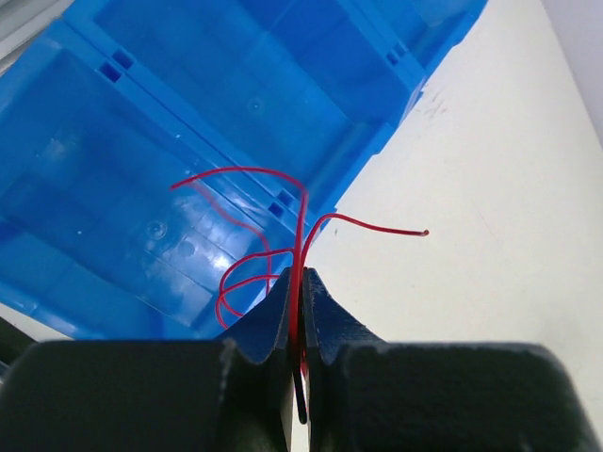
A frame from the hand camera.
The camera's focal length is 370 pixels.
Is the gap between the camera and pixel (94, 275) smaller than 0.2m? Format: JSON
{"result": false}
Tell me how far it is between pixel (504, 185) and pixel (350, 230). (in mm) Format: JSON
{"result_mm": 247}
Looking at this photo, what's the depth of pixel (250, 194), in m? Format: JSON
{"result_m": 0.260}
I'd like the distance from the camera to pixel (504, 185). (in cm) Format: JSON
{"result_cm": 50.6}
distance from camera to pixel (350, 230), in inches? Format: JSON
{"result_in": 16.6}
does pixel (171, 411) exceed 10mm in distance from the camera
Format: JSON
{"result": true}
